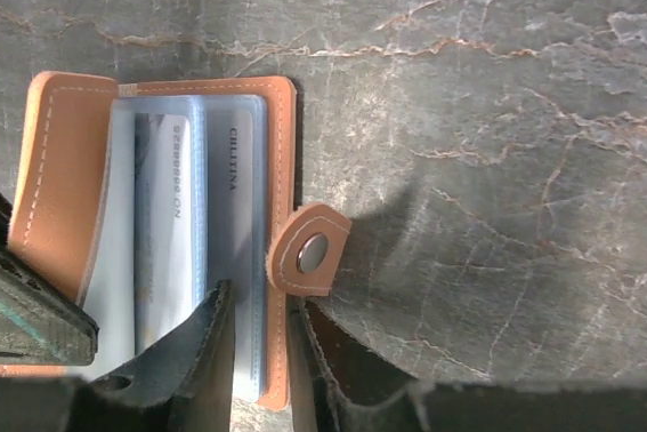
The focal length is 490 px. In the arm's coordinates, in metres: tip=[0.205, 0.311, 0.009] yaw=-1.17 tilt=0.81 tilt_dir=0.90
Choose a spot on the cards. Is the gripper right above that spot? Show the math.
Cards: pixel (172, 209)
Where the gripper would land: (260, 289)
Gap right in the image ≈ -0.022 m
Gap up in the image ≈ 0.025 m
Image right, in the arm's axes = (cos(yaw), sin(yaw)) = (cos(-1.17), sin(-1.17)) = (0.390, -0.921)
Image up, in the arm's axes = (-sin(yaw), cos(yaw)) = (0.921, 0.390)
Move = gap right · image right + gap up · image up = -0.022 · (0.390, -0.921) + 0.025 · (0.921, 0.390) = (0.014, 0.030) m
Target = tip + move = (0.205, 0.311) + (0.014, 0.030) = (0.219, 0.341) m
Length of the move = √(0.014² + 0.030²) = 0.033 m
Lined up (within 0.02 m)? 0.033 ≥ 0.02, so no
